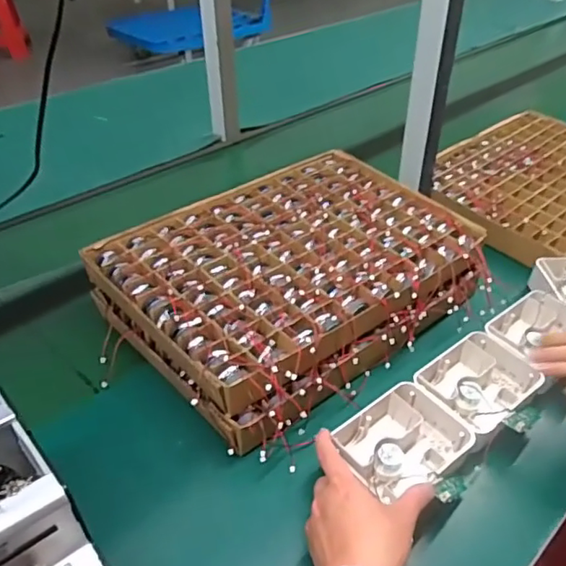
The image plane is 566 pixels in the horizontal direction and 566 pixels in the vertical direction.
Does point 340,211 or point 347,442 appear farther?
point 340,211

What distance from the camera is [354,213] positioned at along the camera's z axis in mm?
753

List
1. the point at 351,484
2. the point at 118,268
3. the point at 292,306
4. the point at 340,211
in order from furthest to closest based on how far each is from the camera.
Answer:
the point at 340,211
the point at 118,268
the point at 292,306
the point at 351,484

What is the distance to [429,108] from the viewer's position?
777mm

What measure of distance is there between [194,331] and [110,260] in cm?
16.7

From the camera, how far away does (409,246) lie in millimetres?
695

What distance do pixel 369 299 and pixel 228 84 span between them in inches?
24.44

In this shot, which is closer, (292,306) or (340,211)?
(292,306)

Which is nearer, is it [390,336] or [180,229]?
[390,336]

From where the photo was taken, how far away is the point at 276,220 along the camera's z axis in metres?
0.738

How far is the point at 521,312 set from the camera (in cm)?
71.0

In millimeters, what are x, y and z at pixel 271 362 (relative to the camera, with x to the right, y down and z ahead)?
(-10, 79, 556)

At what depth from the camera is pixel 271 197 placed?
0.794m

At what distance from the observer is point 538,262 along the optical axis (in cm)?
75.2

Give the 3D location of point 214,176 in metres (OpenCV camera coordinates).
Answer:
(-0.128, -0.200, 1.132)

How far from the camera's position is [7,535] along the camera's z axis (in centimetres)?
36.5

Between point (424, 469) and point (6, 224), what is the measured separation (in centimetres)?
76.3

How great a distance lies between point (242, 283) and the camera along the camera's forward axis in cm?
64.4

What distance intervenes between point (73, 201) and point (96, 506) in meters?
0.675

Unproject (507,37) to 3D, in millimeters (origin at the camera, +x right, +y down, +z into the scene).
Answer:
(669, -720, 1710)

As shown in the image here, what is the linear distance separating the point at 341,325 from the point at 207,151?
641 mm

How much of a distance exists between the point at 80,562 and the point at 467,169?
31.82 inches

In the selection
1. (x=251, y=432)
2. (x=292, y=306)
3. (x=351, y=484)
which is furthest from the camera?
(x=292, y=306)
